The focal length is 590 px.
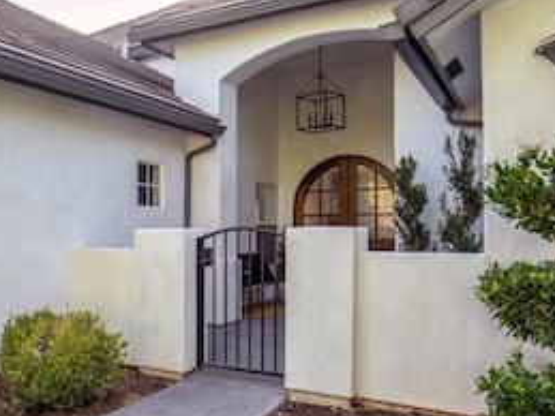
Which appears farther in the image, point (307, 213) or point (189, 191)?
point (307, 213)

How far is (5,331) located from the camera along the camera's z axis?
5.53 m

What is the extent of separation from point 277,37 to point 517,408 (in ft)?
23.1

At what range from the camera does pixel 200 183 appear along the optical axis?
10314 millimetres

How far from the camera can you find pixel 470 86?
8.53 m

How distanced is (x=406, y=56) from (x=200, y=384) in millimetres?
4138

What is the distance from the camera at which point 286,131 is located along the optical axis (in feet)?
45.2

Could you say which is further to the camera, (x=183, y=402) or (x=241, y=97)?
(x=241, y=97)

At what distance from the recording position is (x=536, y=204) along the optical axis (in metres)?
4.59

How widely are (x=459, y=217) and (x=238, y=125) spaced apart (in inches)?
181

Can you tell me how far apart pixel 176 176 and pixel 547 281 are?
22.0ft

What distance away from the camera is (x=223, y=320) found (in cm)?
939

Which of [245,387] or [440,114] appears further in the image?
[440,114]

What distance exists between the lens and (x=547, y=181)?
16.3 ft

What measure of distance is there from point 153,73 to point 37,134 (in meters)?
5.15

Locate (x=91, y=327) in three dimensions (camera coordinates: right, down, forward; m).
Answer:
(-1.94, 1.23, 5.76)

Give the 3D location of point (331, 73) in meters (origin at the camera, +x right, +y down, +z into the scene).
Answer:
(1.00, -2.87, 13.21)

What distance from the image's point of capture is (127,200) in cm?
859

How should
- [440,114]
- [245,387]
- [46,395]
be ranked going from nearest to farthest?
[46,395]
[245,387]
[440,114]

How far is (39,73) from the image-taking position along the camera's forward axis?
246 inches

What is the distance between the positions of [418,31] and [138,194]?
4776mm

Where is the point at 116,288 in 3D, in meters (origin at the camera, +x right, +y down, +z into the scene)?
(-2.03, 1.00, 7.02)

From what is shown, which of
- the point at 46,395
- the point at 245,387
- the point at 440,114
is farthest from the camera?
the point at 440,114
